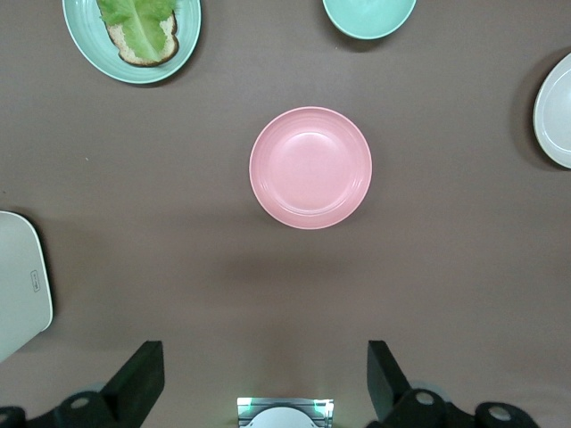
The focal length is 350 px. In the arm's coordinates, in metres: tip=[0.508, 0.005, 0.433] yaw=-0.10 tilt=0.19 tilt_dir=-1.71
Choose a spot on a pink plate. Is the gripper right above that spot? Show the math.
Pink plate: at (310, 168)
Where the gripper would land: (283, 183)
Error right in the picture ~ 0.046 m
Error up in the picture ~ 0.025 m
Picture right, in the arm's axes = (cos(yaw), sin(yaw)) = (cos(-0.10), sin(-0.10)) = (0.995, -0.100)
Picture up, in the arm's axes = (-sin(yaw), cos(yaw)) = (0.100, 0.995)
Move = error right * picture right + error up * picture up = 0.046 * (0.995, -0.100) + 0.025 * (0.100, 0.995) = (0.048, 0.020) m
Target = tip + move = (0.508, 0.005) + (0.048, 0.020) = (0.556, 0.025) m
Distance to move = sqrt(0.048**2 + 0.020**2) = 0.052 m
Lined up (within 0.02 m)? 0.052 >= 0.02, so no
